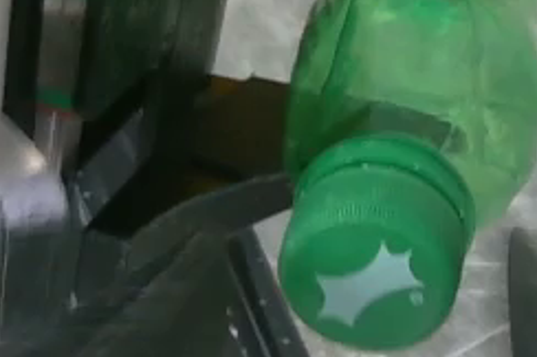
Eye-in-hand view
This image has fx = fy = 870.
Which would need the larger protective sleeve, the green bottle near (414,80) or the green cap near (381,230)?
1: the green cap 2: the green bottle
2
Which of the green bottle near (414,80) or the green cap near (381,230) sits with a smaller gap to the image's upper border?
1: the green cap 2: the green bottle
2
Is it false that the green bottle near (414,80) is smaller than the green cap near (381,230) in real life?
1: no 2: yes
2
